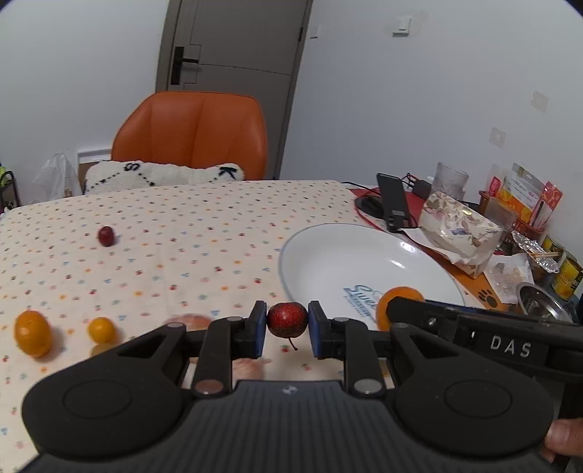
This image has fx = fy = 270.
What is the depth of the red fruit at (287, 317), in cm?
15.0
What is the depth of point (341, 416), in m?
0.049
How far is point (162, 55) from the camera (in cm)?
110.5
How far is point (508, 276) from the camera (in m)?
0.364
